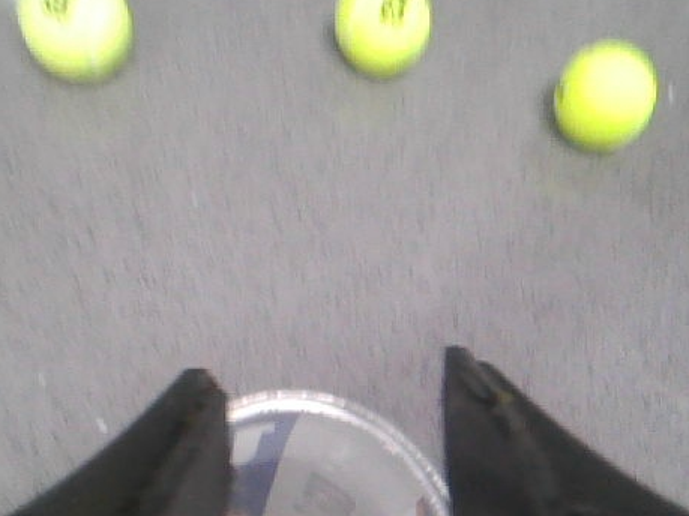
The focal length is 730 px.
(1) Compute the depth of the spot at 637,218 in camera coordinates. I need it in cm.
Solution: 49.7
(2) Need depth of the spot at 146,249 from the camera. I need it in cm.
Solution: 42.3
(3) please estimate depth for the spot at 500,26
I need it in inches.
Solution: 22.7
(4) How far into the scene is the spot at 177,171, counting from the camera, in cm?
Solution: 45.5
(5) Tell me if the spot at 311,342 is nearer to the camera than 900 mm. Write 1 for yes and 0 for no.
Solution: 1
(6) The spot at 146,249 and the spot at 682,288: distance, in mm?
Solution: 332
